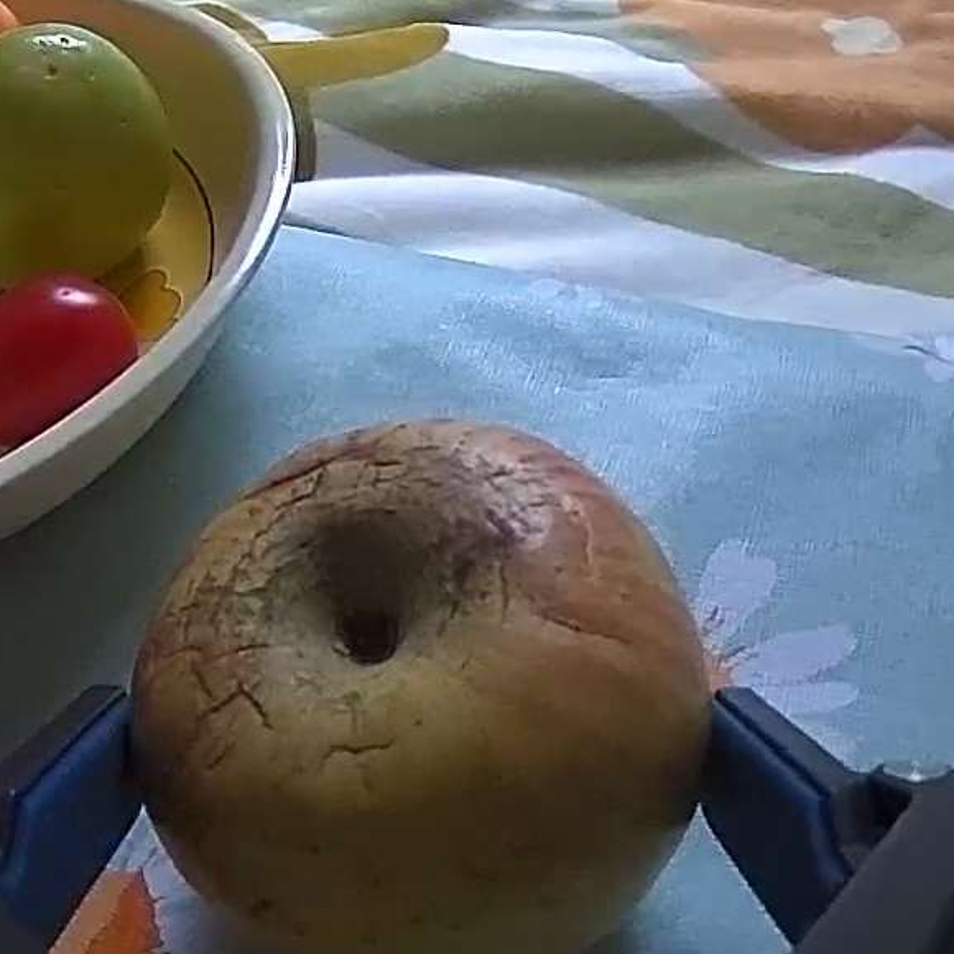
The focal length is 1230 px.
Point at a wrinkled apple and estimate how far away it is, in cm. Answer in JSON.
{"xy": [413, 696], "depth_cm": 11.3}
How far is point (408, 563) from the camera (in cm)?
12.3
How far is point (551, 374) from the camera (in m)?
0.241
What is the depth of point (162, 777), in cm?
12.0
